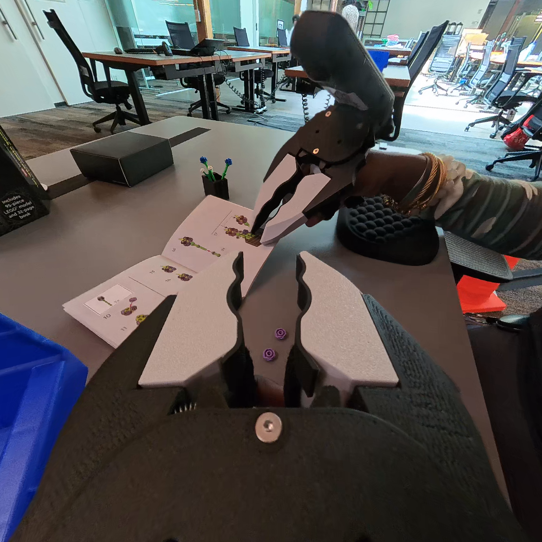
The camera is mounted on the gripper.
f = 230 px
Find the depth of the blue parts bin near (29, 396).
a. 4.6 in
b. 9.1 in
a

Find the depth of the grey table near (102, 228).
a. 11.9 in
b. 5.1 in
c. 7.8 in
a

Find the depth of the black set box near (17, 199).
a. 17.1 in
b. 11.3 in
b

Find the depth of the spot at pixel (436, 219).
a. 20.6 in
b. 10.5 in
b

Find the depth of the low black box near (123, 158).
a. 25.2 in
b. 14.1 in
b

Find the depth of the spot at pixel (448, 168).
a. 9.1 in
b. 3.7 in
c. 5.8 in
a

